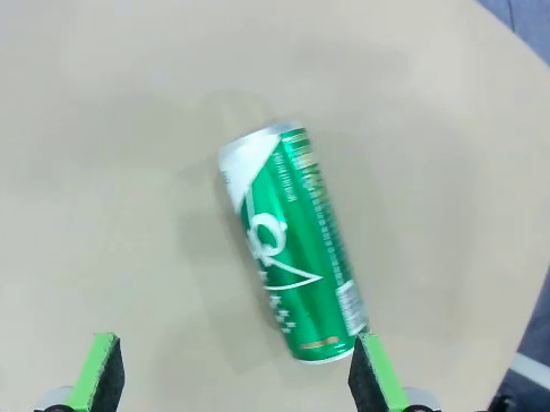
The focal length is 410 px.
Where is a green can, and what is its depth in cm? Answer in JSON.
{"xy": [271, 171], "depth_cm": 20.3}
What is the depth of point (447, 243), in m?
0.28
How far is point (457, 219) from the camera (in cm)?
28.3
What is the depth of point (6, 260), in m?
0.23
